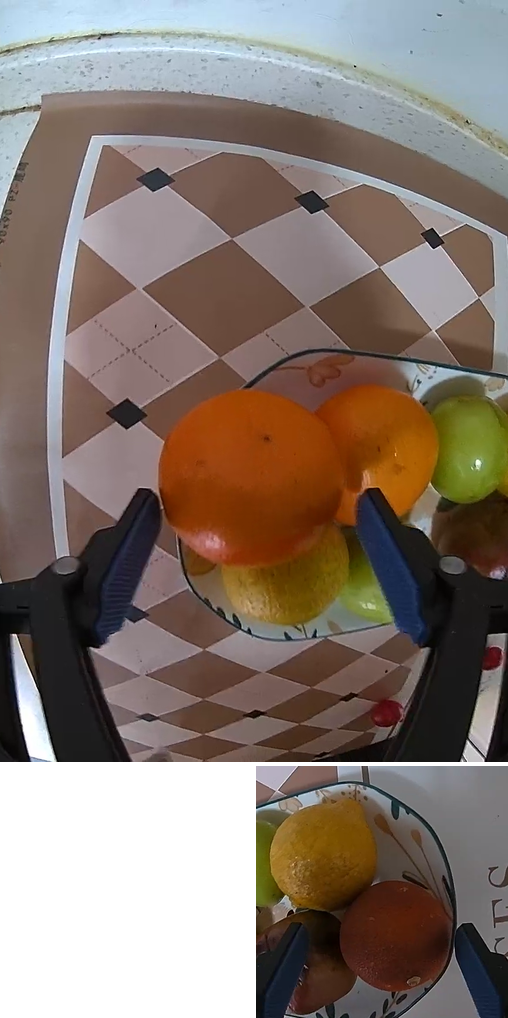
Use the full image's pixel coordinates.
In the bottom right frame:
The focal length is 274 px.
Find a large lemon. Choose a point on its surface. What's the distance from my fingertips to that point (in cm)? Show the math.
Where the fingertips would meet: pixel (382, 932), depth ≈ 12.9 cm
Large lemon: pixel (322, 855), depth ≈ 12.9 cm
Forward = object depth - fingertip depth = 12.9 - 12.9 = 0.0 cm
Right of the fingertips ≈ -2.9 cm
Down from the fingertips ≈ -3.7 cm
Distance = √(forward² + right² + down²) = √(0.0² + (-2.9)² + (-3.7)²) = 4.7 cm
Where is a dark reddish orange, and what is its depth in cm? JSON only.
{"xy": [395, 934], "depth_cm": 11.3}
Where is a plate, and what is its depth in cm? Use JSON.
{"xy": [434, 841], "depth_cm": 14.6}
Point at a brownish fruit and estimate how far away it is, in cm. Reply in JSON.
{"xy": [320, 968], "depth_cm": 13.0}
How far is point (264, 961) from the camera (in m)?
0.084
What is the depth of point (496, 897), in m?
0.160
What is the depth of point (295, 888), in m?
0.135
